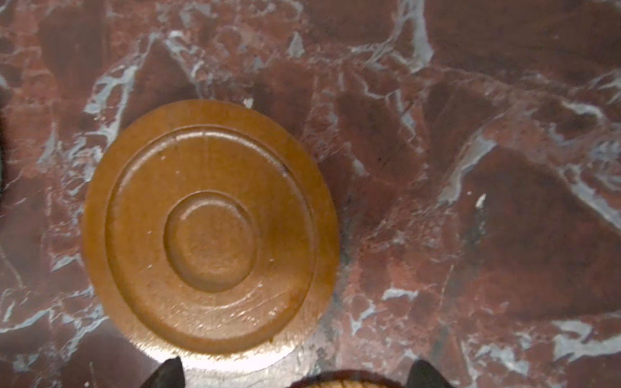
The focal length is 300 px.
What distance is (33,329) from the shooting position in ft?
0.461

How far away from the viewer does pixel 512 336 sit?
13.4 centimetres

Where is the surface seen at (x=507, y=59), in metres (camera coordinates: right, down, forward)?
(0.074, -0.048, 0.122)

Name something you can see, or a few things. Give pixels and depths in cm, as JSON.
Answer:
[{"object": "amber", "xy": [209, 226], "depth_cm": 12.6}]

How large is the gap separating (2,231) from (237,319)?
0.121m

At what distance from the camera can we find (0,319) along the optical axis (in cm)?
14.0

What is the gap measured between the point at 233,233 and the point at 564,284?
0.137m

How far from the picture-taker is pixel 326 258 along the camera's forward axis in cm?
12.2

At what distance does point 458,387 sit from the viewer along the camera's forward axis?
13.7 cm

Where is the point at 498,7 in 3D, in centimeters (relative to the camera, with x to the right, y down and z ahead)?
(7.0, -6.6, 12.1)

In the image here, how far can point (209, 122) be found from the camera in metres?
0.117

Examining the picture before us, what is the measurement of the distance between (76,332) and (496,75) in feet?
0.702

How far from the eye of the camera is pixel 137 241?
12.5 centimetres

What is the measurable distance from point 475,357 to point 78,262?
0.184 metres

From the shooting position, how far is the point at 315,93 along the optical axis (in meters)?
0.125
